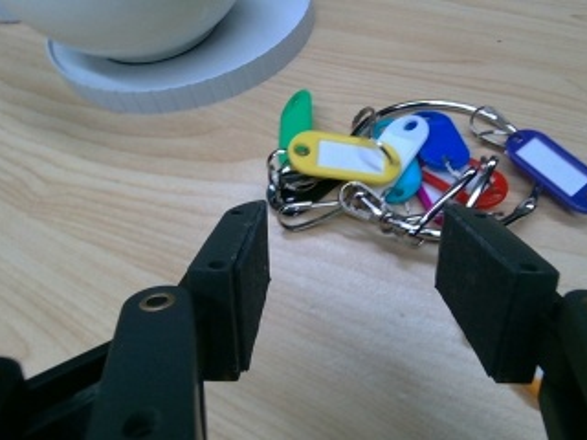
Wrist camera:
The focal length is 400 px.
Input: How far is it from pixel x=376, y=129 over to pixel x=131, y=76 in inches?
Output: ~5.4 inches
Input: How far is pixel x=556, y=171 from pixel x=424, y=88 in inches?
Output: ~3.2 inches
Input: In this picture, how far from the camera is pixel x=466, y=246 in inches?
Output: ~3.4 inches
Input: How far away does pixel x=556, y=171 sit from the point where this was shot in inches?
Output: ~6.2 inches
